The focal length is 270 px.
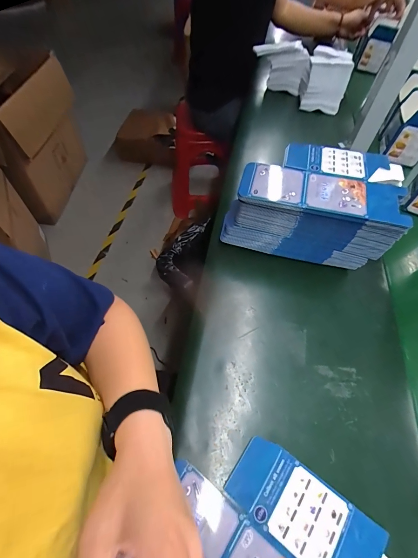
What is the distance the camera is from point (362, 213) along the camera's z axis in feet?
1.233

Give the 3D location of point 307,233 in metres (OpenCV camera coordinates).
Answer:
(0.157, -0.072, 0.433)

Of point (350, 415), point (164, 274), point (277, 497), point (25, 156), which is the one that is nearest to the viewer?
point (277, 497)

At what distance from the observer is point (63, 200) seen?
1528 mm

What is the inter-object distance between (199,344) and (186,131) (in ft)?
3.428

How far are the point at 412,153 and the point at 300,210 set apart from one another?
16.64 inches

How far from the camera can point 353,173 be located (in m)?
0.417

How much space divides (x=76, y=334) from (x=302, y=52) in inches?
34.54

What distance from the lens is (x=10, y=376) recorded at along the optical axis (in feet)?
0.623

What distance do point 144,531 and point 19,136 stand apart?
4.767 ft

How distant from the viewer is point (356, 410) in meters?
0.359

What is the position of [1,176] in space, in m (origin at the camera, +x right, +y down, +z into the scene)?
(-0.929, -0.459, 1.216)

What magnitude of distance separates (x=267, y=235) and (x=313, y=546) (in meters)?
0.395

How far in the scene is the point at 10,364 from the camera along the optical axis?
19.3 cm

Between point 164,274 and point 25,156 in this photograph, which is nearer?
point 164,274

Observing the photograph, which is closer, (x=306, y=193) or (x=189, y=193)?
(x=306, y=193)

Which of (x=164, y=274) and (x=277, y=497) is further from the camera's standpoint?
(x=164, y=274)

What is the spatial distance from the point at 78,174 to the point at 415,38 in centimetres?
143.2

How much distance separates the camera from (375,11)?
2.676ft

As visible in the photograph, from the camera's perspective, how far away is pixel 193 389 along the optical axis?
1.200 feet

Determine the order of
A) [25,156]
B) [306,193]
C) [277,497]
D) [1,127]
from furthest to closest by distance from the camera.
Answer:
[25,156] > [1,127] > [306,193] > [277,497]

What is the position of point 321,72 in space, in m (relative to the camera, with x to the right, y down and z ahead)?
(0.275, -0.502, 0.663)

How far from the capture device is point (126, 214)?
1458mm
